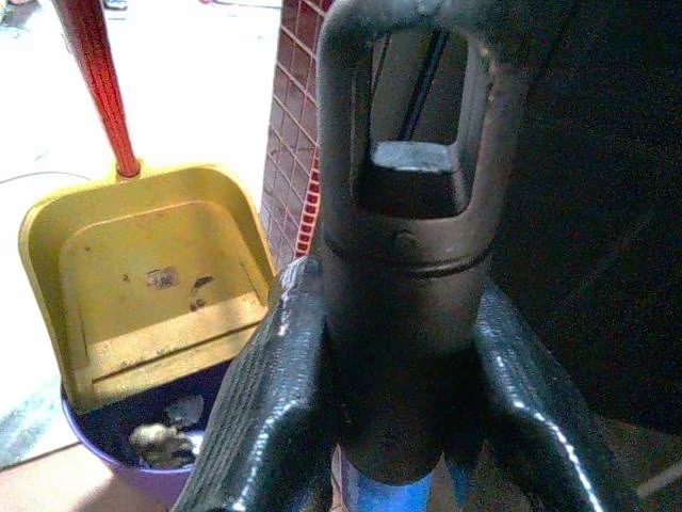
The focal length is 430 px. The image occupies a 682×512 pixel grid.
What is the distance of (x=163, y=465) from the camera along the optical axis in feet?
2.273

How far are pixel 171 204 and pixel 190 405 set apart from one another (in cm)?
38.0

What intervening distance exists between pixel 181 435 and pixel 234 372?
790 mm

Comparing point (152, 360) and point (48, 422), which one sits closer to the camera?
point (152, 360)

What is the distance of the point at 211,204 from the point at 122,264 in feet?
0.466

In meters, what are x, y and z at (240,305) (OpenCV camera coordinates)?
(-0.136, 0.075, 0.594)

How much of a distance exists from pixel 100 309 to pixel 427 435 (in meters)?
0.587

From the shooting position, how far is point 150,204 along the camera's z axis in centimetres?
59.6

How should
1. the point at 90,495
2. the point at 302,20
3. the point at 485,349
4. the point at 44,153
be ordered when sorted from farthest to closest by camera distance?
the point at 44,153
the point at 90,495
the point at 302,20
the point at 485,349

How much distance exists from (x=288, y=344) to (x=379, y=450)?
31 millimetres

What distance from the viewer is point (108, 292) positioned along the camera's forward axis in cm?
56.8

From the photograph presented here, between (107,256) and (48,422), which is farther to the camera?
(48,422)

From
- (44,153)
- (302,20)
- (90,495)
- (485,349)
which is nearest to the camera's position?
(485,349)

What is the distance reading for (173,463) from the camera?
2.302ft

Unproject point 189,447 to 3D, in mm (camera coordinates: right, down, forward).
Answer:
(-255, 333, 733)

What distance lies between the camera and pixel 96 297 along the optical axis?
0.563 metres

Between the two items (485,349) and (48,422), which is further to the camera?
(48,422)

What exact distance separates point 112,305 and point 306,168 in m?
0.324

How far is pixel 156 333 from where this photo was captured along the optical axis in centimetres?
56.6

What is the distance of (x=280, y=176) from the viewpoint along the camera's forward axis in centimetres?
74.6

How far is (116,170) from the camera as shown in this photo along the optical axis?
0.549 metres

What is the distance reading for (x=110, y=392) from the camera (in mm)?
526

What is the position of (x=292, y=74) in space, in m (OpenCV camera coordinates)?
(-0.066, -0.246, 0.607)
